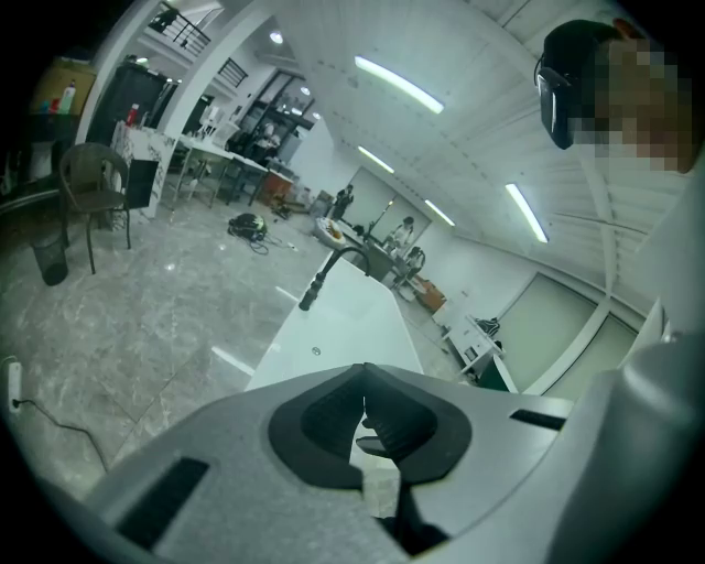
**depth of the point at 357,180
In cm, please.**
568.2 centimeters

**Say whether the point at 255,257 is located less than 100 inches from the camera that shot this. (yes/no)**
Yes

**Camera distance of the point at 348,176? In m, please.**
5.593 meters

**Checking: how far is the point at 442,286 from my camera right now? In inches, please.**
206.8 inches

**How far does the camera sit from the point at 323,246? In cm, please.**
358.2 centimeters

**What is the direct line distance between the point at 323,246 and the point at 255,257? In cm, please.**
201.2 centimeters

